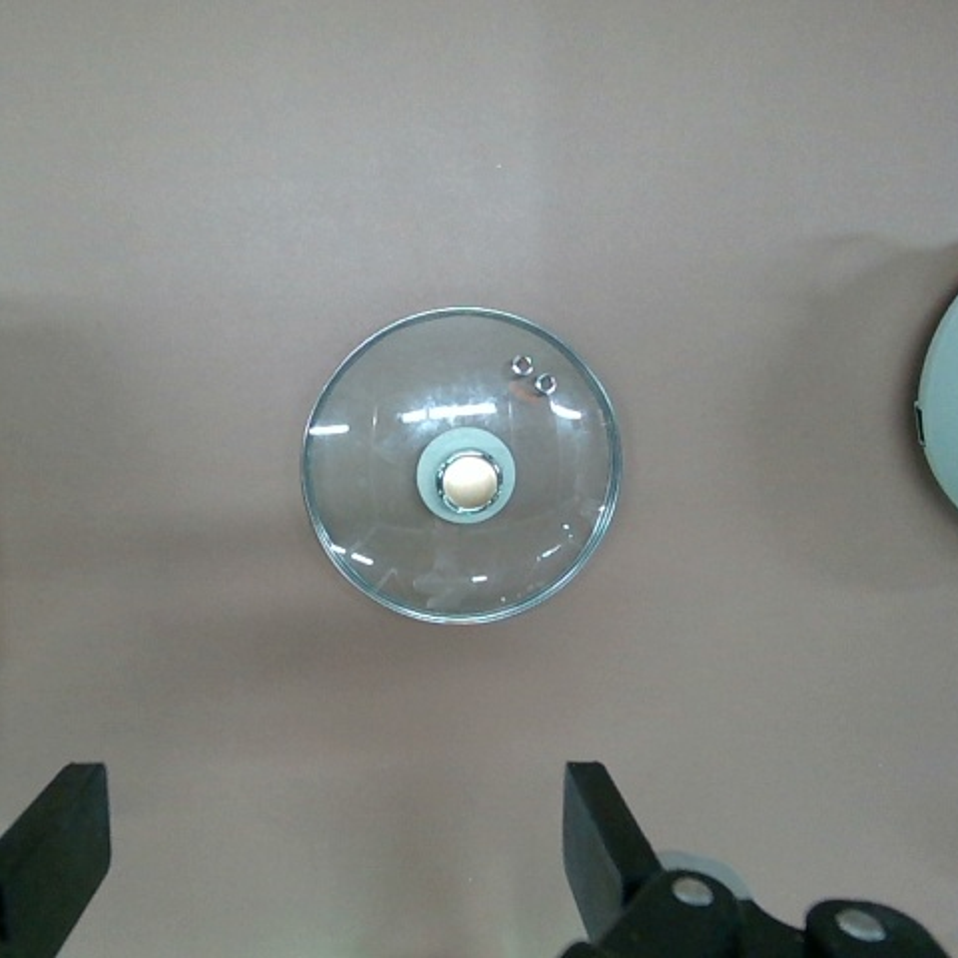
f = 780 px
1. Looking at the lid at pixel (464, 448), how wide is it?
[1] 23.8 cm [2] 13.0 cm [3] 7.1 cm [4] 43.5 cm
[1]
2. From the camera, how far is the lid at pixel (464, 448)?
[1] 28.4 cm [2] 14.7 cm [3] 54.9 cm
[3]
